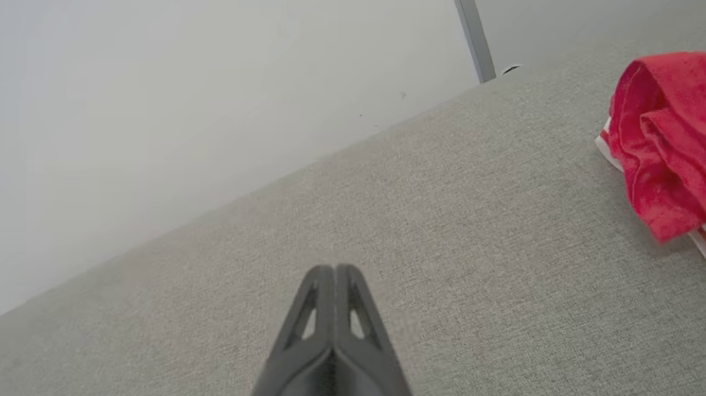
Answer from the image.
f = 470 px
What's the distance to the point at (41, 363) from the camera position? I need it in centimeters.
38.3 centimeters
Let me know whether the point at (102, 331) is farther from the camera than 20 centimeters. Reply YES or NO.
YES
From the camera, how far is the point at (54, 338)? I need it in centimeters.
40.6 centimeters
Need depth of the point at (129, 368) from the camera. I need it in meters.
0.319 meters
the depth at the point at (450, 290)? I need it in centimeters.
25.5 centimeters
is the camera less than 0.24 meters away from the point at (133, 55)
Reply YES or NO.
NO
